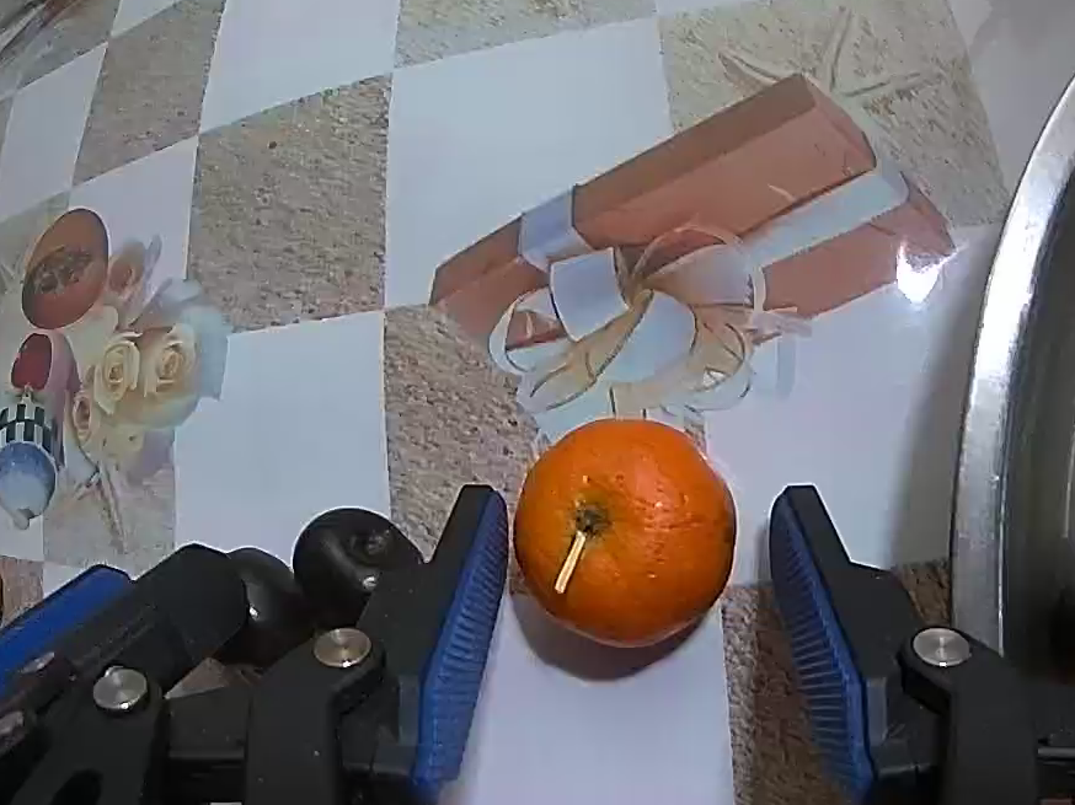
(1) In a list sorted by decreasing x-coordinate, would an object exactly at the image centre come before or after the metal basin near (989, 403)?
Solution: after
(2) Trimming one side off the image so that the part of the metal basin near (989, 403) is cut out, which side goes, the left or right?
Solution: right
